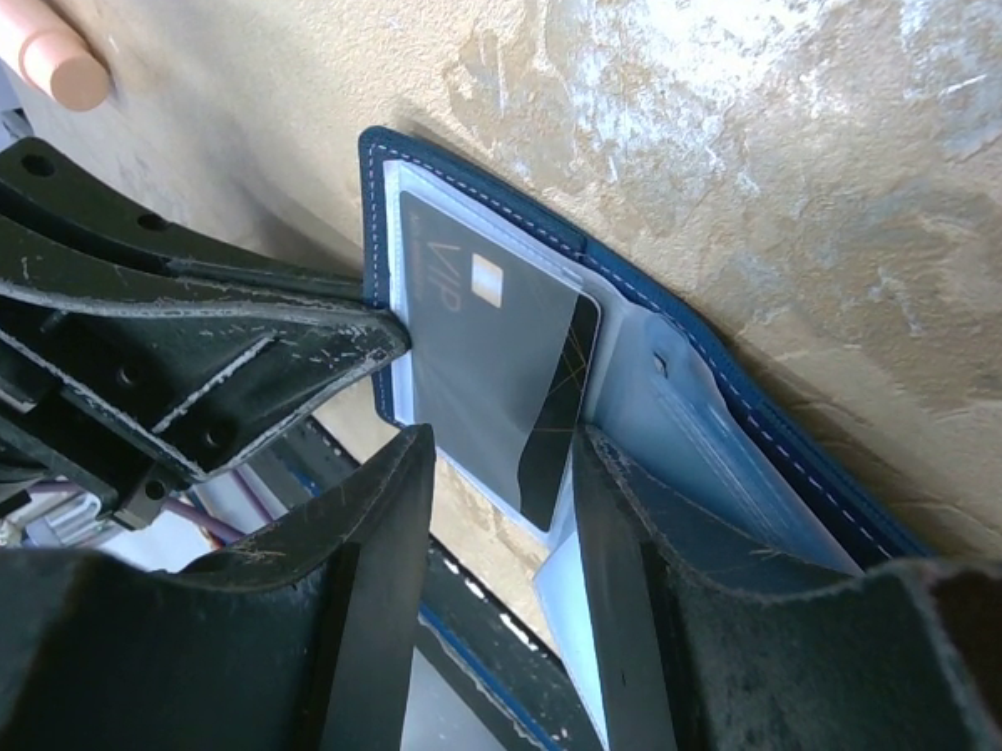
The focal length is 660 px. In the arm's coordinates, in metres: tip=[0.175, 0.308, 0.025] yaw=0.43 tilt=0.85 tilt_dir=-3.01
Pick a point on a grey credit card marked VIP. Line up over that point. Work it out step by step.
Grey credit card marked VIP: pixel (502, 333)
Spot straight below the gripper: (535, 416)
Gap right in the image ≈ -0.008 m
Gap up in the image ≈ 0.020 m
Image right, in the arm's axes = (cos(yaw), sin(yaw)) = (cos(0.43), sin(0.43)) = (0.909, 0.417)
Image up, in the arm's axes = (-sin(yaw), cos(yaw)) = (-0.417, 0.909)
Move = gap right × image right + gap up × image up = -0.008 × (0.909, 0.417) + 0.020 × (-0.417, 0.909) = (-0.016, 0.015) m
New position = tip + move = (0.175, 0.308) + (-0.016, 0.015) = (0.159, 0.323) m
Length of the move = √((-0.016)² + 0.015²) = 0.022 m
Lined up before the move (within 0.02 m)? 0.022 ≥ 0.02, so no
